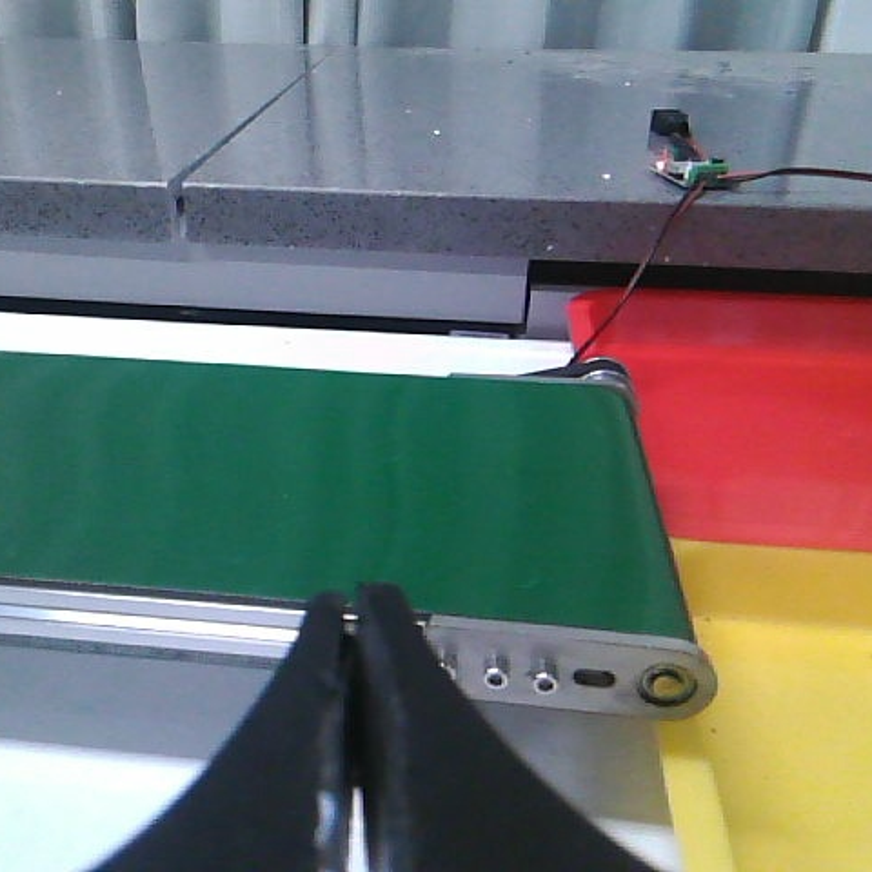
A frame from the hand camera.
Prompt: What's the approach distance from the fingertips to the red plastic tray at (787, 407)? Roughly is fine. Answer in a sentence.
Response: The fingertips would come level with the red plastic tray at (787, 407) after a forward move of 37 cm.

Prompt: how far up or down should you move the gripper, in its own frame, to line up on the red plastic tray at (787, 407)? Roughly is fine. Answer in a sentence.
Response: The up/down move of the end effector in its own frame that lines it up with the red plastic tray at (787, 407) is 10 cm down.

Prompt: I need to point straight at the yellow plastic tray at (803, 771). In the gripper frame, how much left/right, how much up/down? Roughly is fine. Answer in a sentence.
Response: Aligning the claw with the yellow plastic tray at (803, 771) in the gripper's own frame takes 14 cm to the right and 14 cm down.

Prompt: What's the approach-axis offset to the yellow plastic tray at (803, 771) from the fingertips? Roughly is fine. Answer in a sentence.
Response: The axial distance from the jaws to the yellow plastic tray at (803, 771) is 14 cm.

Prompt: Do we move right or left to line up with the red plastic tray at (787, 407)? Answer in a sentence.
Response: In the photo, the red plastic tray at (787, 407) is found to the right of the gripper.

